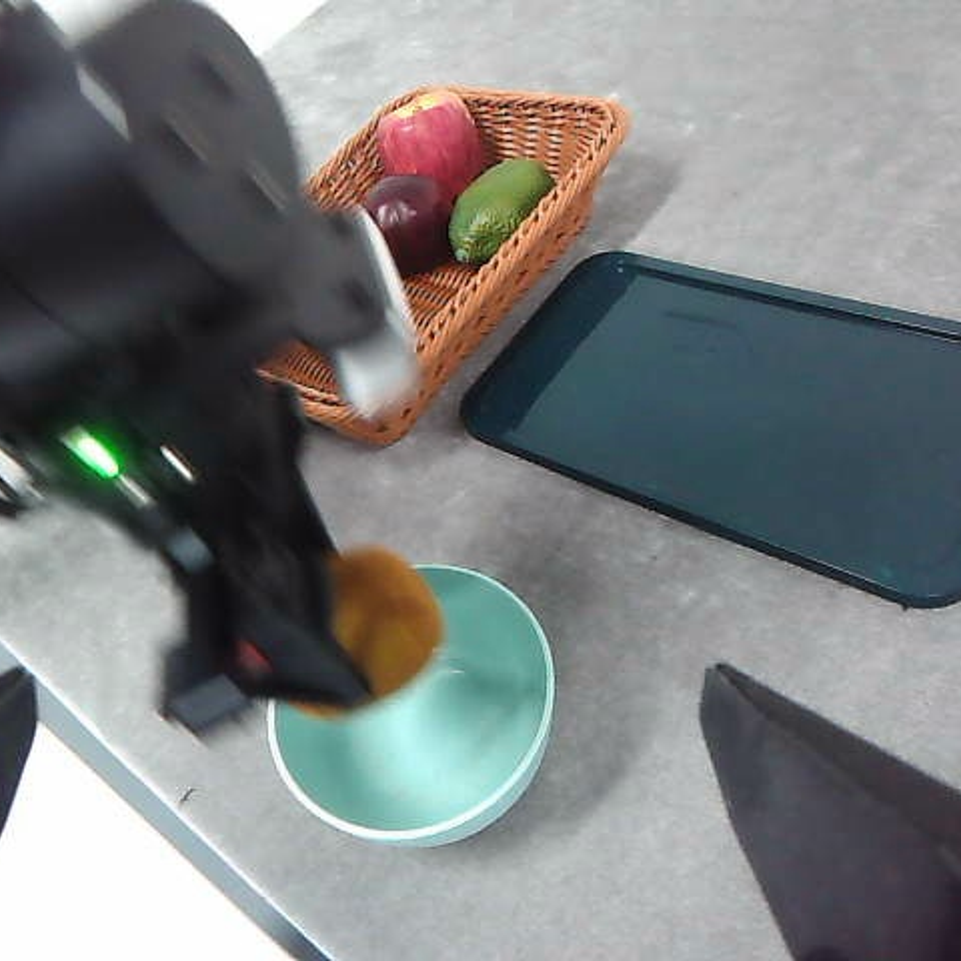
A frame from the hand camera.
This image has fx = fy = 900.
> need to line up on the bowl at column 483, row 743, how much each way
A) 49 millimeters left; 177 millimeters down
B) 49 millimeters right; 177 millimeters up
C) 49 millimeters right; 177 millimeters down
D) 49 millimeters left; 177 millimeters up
C) 49 millimeters right; 177 millimeters down
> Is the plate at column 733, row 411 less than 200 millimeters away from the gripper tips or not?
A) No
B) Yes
A) No
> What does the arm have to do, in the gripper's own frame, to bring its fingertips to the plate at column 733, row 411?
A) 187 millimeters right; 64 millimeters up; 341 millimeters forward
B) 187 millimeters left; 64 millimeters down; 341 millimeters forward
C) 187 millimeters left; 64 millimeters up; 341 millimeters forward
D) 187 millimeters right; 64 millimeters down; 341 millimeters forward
D) 187 millimeters right; 64 millimeters down; 341 millimeters forward
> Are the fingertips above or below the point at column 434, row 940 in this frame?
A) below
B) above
B) above
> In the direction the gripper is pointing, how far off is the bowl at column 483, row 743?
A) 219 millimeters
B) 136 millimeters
A) 219 millimeters
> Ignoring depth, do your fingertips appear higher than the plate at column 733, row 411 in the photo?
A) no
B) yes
A) no
